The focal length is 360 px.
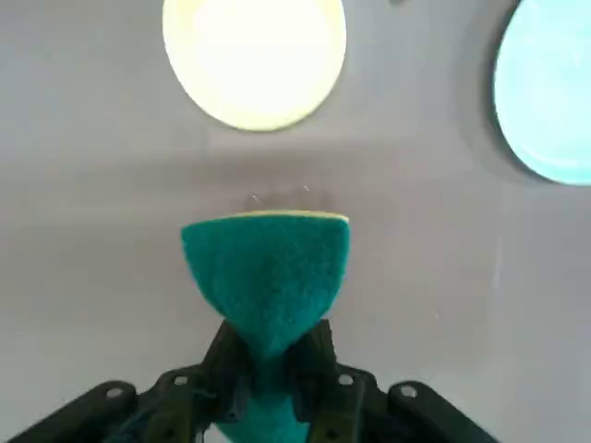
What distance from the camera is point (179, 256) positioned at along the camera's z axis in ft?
1.096

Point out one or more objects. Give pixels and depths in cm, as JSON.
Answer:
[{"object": "dish", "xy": [254, 61], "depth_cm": 27.2}, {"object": "sponge", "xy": [266, 268], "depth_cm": 11.9}, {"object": "plate", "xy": [548, 91], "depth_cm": 28.8}]

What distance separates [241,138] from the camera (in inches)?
11.78

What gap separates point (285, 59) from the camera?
10.70 inches

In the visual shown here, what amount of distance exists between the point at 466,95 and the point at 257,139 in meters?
0.177

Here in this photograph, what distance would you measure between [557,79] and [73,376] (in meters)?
0.536

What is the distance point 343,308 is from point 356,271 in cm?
4.3

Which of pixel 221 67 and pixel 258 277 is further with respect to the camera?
pixel 221 67

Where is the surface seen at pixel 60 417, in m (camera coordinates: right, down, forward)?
(-0.057, 0.046, 0.085)

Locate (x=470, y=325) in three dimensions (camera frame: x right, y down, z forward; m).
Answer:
(0.178, 0.104, 0.368)

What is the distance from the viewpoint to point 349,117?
0.295 meters

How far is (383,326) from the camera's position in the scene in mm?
366

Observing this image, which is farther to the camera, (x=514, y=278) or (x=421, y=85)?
(x=514, y=278)

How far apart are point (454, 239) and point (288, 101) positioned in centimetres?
19.9

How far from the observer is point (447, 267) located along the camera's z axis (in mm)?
345

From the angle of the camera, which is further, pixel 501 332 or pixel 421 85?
pixel 501 332

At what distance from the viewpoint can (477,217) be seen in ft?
1.075

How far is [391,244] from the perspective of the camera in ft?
1.098
